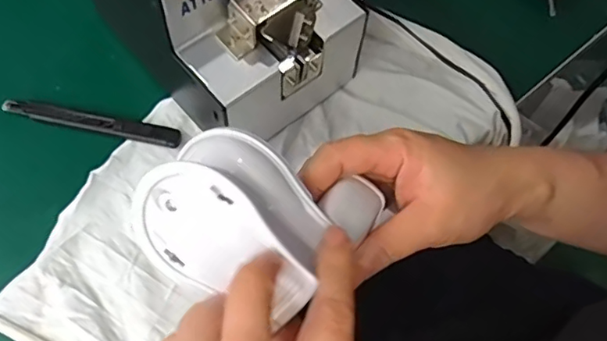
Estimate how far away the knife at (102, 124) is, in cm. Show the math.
Edge pixels: (2, 104), (182, 139)
True size parallel to the image plane ≈ 14.2 cm
Apparent size = sqrt((182 - 2)^2 + (139 - 104)^2) = 183 px
Focal length ≈ 550 px
Depth = focal length * true size / apparent size = 550 * 14.2 / 183 = 42.7 cm
